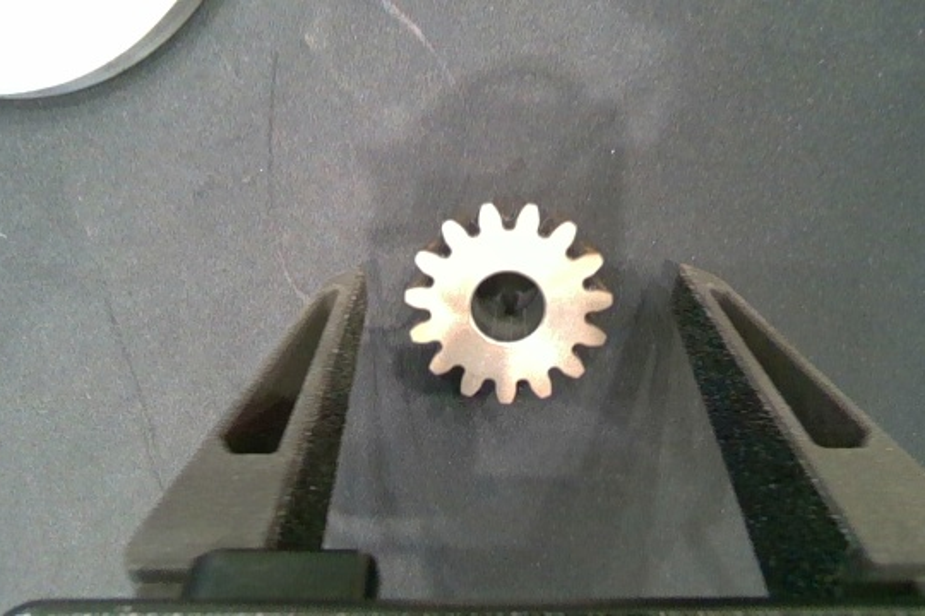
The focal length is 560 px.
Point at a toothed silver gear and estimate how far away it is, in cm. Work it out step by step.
Pixel: (504, 250)
Edge pixels: (491, 205), (523, 378)
Size in the image = sqrt((523 - 491)^2 + (378 - 205)^2) = 176 px
Real size ≈ 3.6 cm
Distance from the camera = focal length * real size / size in the image = 560 * 3.6 / 176 = 11.5 cm
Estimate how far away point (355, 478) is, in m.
0.154
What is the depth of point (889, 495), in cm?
6.9
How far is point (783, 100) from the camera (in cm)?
12.3
